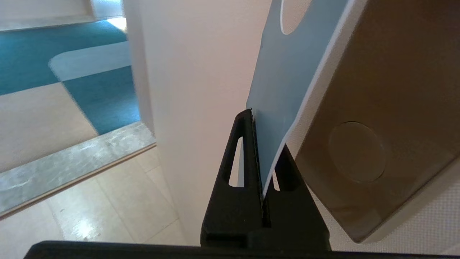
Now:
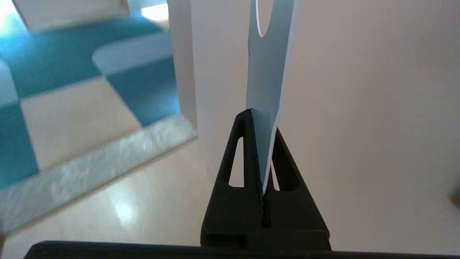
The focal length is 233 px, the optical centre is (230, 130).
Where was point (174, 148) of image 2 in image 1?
[131, 156]
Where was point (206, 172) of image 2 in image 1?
[162, 180]
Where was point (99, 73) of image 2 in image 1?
[55, 79]
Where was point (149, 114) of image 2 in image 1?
[107, 121]
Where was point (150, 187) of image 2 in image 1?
[101, 196]
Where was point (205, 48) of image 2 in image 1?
[153, 51]
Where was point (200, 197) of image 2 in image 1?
[154, 205]
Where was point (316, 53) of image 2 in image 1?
[218, 42]
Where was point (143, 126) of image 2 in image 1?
[99, 133]
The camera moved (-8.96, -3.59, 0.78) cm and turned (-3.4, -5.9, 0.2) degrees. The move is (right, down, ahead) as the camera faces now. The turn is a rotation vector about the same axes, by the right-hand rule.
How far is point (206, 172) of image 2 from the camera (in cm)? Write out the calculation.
In image 1: (162, 180)
Lens distortion: small
Corrected for the turn = (162, 180) rotated by (3.4, 5.9, -0.2) degrees = (188, 165)
Parallax in x = 188 - 206 = -18 px
Pixels from centre = 188 - 230 = -42 px
Depth = (focal length * move right - pixels from centre * move ahead) / parallax = (233 * (-8.96) - (-42) * 0.78) / (-18) = (-2087.68 - (-32.76)) / (-18) = -2054.92 / (-18) = 114.2 cm
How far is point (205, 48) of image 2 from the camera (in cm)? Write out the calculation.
In image 1: (153, 51)
Lens distortion: small
Corrected for the turn = (153, 51) rotated by (3.4, 5.9, -0.2) degrees = (177, 38)
Parallax in x = 177 - 205 = -28 px
Pixels from centre = 177 - 230 = -53 px
Depth = (focal length * move right - pixels from centre * move ahead) / parallax = (233 * (-8.96) - (-53) * 0.78) / (-28) = (-2087.68 - (-41.34)) / (-28) = -2046.34 / (-28) = 73.1 cm
